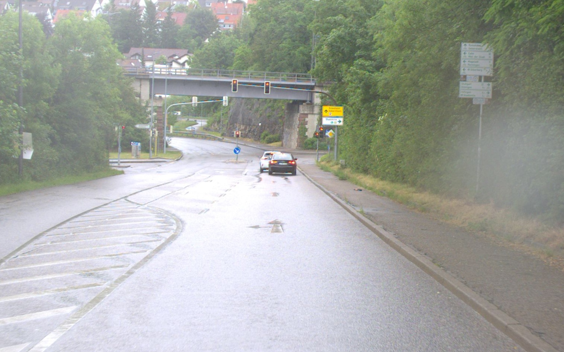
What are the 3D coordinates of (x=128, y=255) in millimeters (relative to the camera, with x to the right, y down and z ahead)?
(-2235, 1148, 18673)

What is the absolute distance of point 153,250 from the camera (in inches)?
765

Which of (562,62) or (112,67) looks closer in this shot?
(562,62)

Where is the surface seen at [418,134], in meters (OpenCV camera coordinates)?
(5.43, -1.66, 51.18)

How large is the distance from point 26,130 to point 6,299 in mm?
38818

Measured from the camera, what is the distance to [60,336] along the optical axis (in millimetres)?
10649

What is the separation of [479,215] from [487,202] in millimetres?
2836

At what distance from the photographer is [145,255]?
18.6 m

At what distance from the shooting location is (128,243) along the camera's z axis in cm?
2105

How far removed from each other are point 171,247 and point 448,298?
7.61m

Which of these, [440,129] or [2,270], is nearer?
[2,270]

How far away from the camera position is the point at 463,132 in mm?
34893

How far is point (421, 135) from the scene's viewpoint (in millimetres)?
50858

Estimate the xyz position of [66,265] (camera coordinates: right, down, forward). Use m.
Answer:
(-2.87, 1.18, 17.14)

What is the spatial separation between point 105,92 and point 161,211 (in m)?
38.5

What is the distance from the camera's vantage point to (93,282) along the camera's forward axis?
14.8 metres

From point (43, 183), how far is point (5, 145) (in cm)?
248

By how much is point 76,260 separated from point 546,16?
9.73 metres

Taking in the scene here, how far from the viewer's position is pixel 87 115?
6724cm

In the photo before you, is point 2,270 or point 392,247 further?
point 392,247

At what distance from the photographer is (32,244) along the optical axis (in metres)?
20.8

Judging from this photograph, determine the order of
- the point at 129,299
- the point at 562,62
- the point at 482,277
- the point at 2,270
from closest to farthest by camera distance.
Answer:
the point at 129,299
the point at 482,277
the point at 2,270
the point at 562,62

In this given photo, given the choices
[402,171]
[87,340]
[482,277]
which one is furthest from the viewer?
[402,171]
